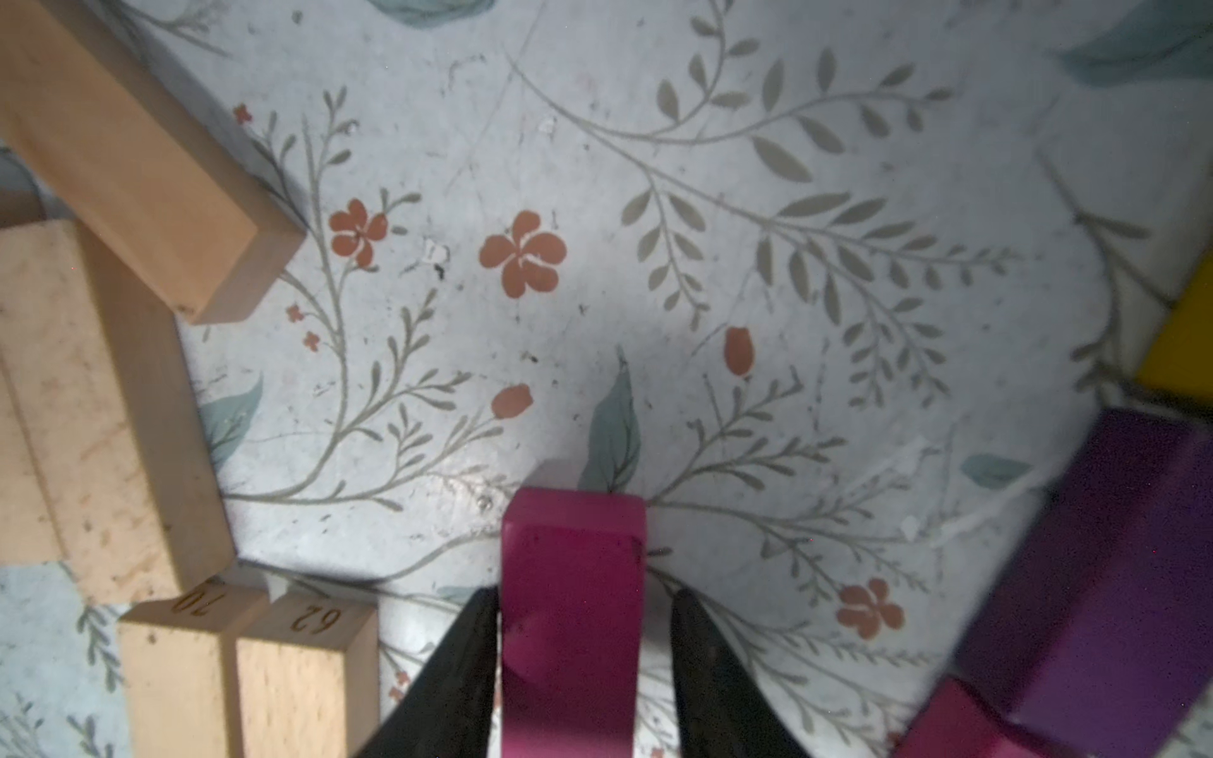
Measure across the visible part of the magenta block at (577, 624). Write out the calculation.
True span ≈ 2.7 cm
Edges: (501, 622), (641, 626)
Apparent span = √((641 − 501)² + (626 − 622)²) = 140 px
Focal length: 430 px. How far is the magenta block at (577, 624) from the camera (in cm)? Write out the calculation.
Distance from the camera = focal length × true span / apparent span = 430 × 2.7 / 140 = 8.3 cm
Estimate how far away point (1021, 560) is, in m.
0.088
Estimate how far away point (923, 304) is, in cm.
8.4
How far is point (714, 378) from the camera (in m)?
0.090
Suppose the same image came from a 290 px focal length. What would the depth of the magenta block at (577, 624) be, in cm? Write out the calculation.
Distance from the camera = focal length × true span / apparent span = 290 × 2.7 / 140 = 5.6 cm
